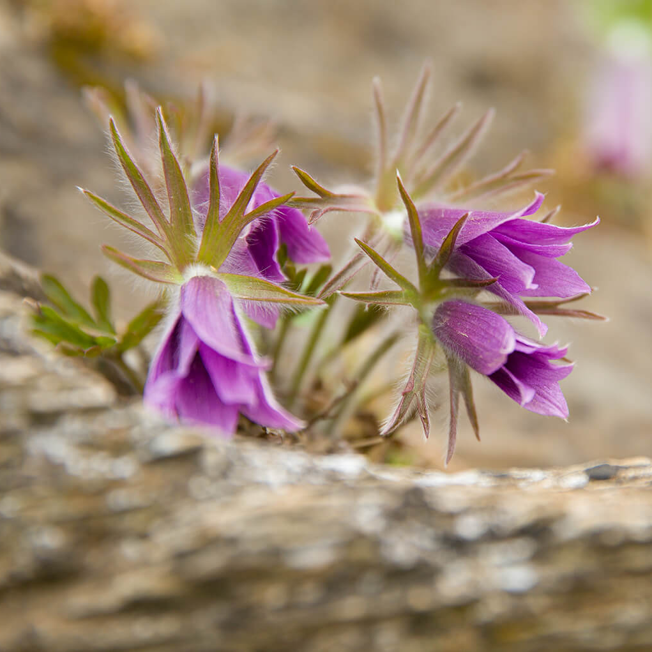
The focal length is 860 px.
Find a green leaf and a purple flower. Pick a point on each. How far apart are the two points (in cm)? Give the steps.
Green leaf: pixel (175, 184), depth ~ 15.0 cm
Purple flower: pixel (508, 254), depth ~ 15.2 cm
Offset in the image plane ~ 6.0 cm
Depth offset = 15.2 - 15.0 = 0.2 cm
Distance = sqrt(offset in the image plane**2 + depth offset**2) = sqrt(6.0**2 + 0.2**2) = 6.0 cm
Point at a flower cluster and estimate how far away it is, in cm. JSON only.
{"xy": [288, 273], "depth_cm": 16.7}
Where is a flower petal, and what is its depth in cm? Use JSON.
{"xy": [472, 224], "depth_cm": 15.4}
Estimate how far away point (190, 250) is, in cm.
15.4
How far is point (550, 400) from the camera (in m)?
0.156
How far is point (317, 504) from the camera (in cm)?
12.8
